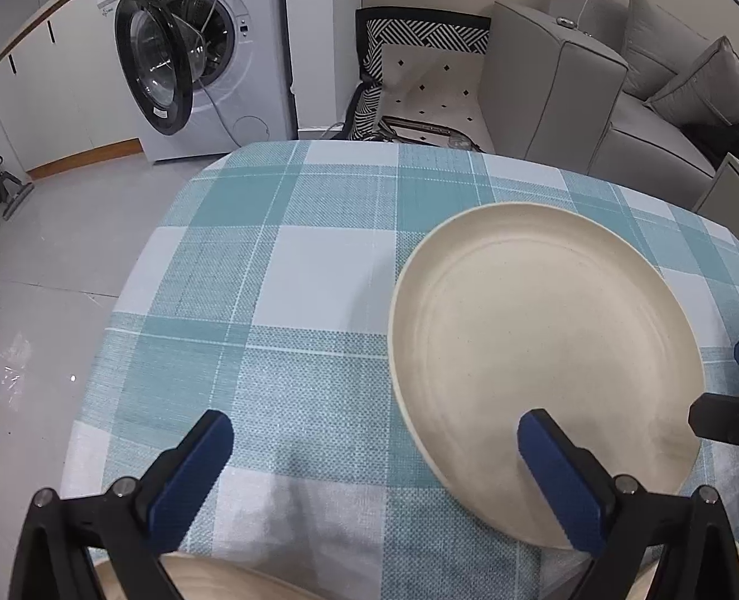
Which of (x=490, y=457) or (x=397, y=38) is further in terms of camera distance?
(x=397, y=38)

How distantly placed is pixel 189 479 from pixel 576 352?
193 mm

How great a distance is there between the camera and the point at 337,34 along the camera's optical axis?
772 mm

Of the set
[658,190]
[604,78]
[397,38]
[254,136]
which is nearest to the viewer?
[604,78]

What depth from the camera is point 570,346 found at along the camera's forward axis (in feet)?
0.563

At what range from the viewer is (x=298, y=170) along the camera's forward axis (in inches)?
10.05

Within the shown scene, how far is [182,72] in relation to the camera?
1.872 feet

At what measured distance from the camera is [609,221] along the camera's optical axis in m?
0.235

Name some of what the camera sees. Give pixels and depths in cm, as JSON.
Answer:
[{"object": "checked worktop", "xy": [279, 277], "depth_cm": 19.6}, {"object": "plate", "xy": [541, 354], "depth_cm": 16.8}]

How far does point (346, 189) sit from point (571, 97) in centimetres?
68.0

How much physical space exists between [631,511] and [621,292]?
0.182 metres

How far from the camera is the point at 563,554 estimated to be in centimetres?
10.7

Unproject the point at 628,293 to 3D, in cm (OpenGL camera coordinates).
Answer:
(17.2, 0.6, -18.1)

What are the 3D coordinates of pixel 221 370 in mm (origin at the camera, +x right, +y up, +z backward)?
(-77, -36, -163)

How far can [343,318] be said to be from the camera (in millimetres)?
181

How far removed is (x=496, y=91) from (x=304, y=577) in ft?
4.290

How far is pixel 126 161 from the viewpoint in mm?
1128

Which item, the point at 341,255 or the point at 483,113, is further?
the point at 483,113
